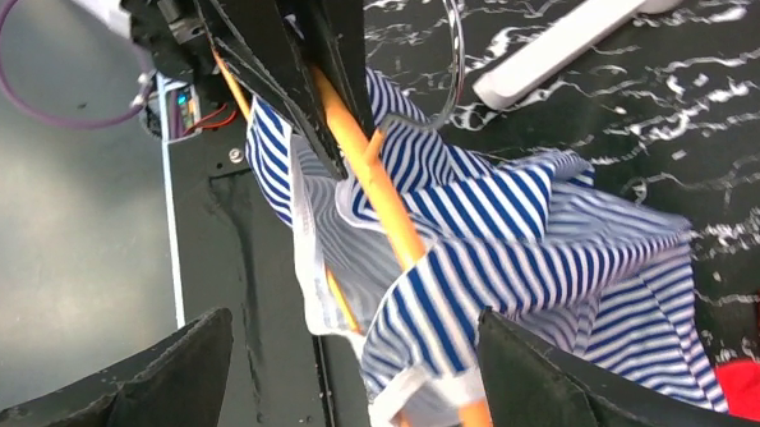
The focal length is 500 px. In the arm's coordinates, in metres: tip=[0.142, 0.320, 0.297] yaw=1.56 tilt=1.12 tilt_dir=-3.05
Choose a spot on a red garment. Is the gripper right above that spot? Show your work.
Red garment: pixel (738, 376)
Going straight down, the gripper lands at: (377, 332)
Error right in the image ≈ 0.231 m
Error up in the image ≈ -0.019 m
Image right, in the arm's axes = (cos(yaw), sin(yaw)) = (cos(1.56), sin(1.56)) = (0.011, 1.000)
Image up, in the arm's axes = (-sin(yaw), cos(yaw)) = (-1.000, 0.011)
Move = error right × image right + error up × image up = 0.231 × (0.011, 1.000) + (-0.019) × (-1.000, 0.011) = (0.022, 0.231) m
Target = tip + move = (0.142, 0.320) + (0.022, 0.231) = (0.164, 0.551) m
Distance to move = √(0.022² + 0.231²) = 0.232 m
Lined up (within 0.02 m)? 0.232 ≥ 0.02, so no
